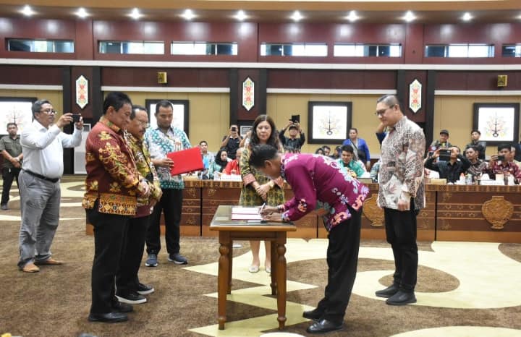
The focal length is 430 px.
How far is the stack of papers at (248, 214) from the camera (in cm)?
281.8
